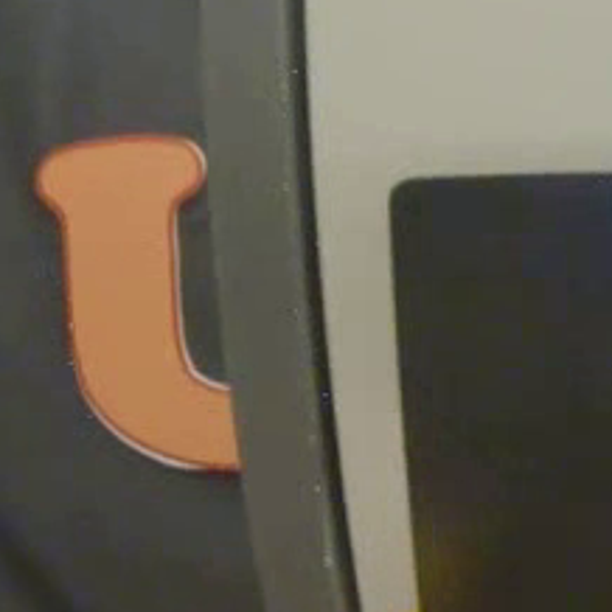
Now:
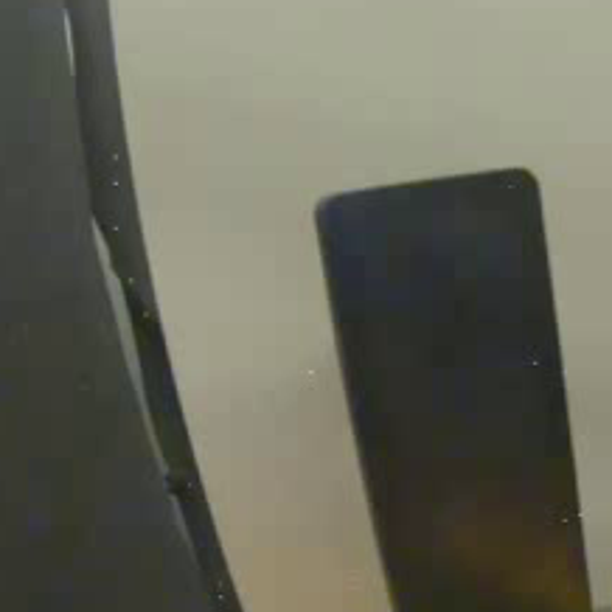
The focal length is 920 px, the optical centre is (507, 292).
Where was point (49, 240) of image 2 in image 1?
out of view
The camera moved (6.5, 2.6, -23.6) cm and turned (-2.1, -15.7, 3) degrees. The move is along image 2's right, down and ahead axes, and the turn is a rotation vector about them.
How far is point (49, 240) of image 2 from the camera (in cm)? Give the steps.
Same point in image 1: out of view, so can't triangulate
Depth ≈ 101.3 cm
